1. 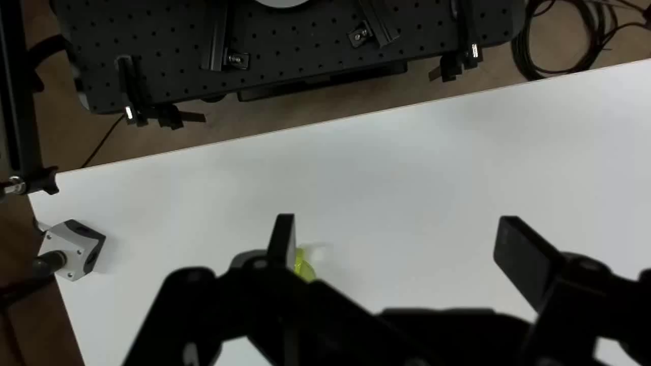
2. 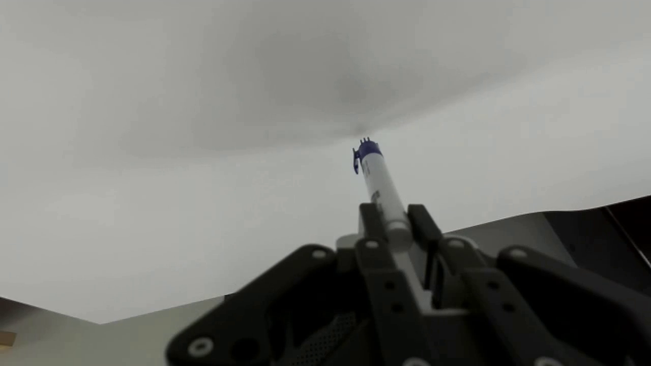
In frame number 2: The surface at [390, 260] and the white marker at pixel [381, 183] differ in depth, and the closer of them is the surface at [390, 260].
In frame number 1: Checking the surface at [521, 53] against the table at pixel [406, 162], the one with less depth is the table at pixel [406, 162].
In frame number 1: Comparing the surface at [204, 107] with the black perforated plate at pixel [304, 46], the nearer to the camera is the black perforated plate at pixel [304, 46].
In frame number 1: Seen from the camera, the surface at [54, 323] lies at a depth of 1.65 metres.
